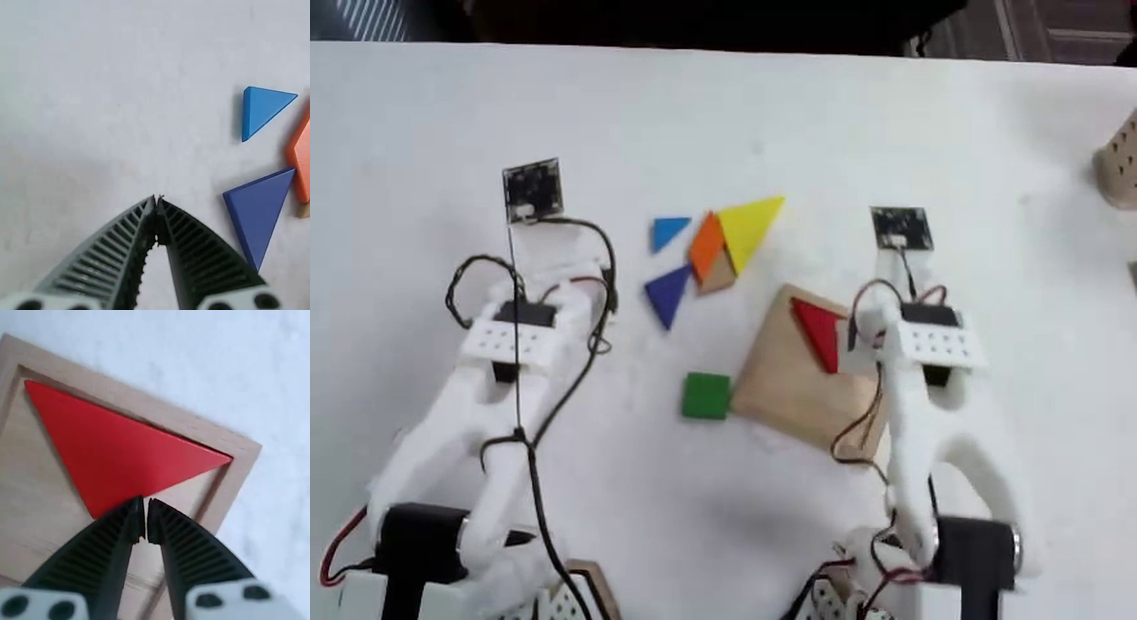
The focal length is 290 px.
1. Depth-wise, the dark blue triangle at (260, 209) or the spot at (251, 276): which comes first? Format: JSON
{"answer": "spot at (251, 276)"}
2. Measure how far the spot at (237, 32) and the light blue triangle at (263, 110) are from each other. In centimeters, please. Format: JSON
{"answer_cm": 5.6}
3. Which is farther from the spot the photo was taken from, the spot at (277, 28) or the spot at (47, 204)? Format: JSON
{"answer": "spot at (277, 28)"}
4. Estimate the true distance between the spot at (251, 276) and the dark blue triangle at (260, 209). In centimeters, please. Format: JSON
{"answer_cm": 8.4}
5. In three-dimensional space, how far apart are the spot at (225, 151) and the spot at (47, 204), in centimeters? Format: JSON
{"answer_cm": 10.3}
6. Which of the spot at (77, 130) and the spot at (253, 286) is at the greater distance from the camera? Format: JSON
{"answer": "spot at (77, 130)"}
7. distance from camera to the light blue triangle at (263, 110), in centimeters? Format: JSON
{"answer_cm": 17.1}
